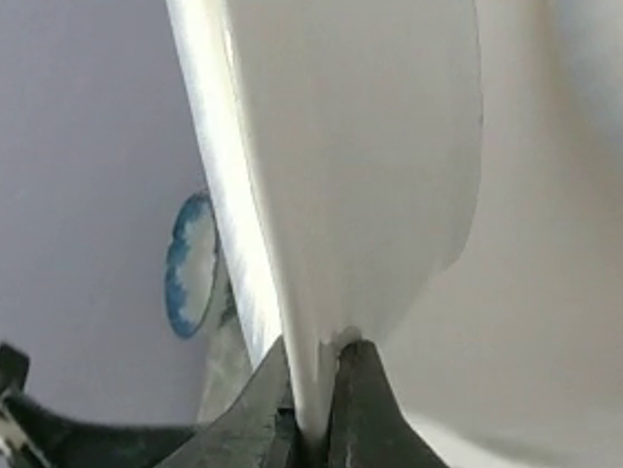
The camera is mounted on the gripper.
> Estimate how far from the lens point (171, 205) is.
About 82.9 cm
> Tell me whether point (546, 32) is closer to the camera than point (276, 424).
Nope
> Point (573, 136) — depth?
About 29.3 cm
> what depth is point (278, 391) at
About 11.3 cm
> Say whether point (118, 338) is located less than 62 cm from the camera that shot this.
Nope
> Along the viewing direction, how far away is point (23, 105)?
About 76.7 cm
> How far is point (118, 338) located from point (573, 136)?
About 59.8 cm
